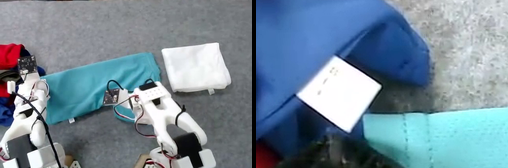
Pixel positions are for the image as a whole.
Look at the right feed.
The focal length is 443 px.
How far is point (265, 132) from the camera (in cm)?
11.1
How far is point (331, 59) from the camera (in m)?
0.111
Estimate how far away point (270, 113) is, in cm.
10.9
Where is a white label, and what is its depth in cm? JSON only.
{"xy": [339, 94], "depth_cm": 10.8}
